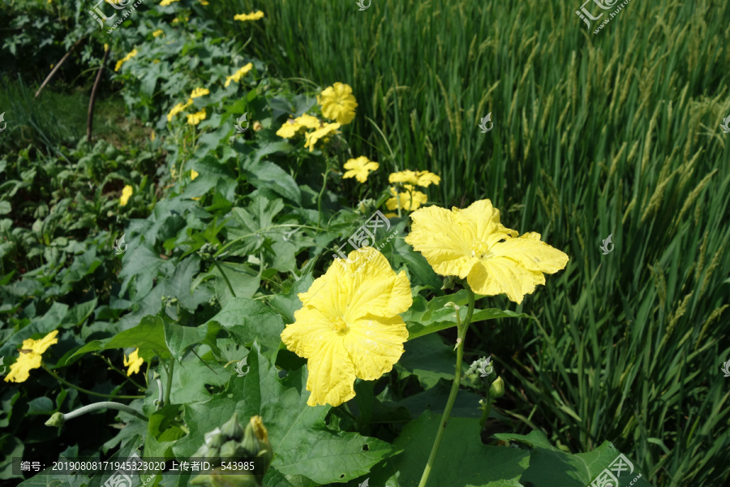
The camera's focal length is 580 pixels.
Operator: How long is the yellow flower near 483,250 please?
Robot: 9.1 centimetres.
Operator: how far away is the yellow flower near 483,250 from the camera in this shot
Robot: 36.7 centimetres.
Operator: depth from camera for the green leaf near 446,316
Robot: 38.9 centimetres.
